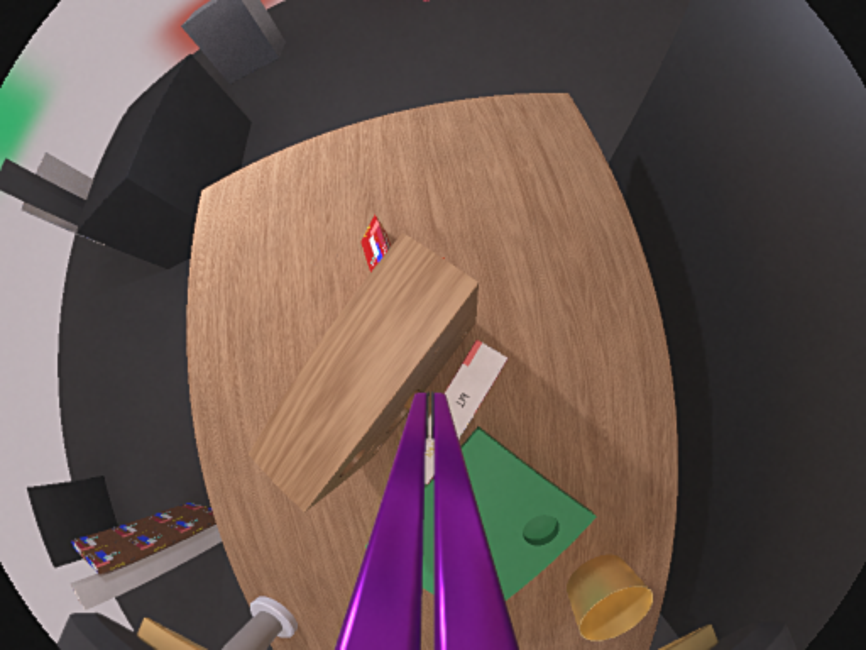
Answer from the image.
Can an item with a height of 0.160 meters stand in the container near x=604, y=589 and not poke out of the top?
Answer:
Nope
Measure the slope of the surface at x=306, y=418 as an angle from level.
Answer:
About 0 deg
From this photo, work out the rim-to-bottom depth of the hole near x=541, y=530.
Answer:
About 0.016 meters
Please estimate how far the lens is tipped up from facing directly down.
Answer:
About 11 deg
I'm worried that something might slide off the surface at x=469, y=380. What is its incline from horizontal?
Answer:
About 0 deg
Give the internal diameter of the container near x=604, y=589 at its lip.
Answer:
About 0.093 meters
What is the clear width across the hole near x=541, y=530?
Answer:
About 0.044 meters
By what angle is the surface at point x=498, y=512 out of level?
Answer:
About 0 deg
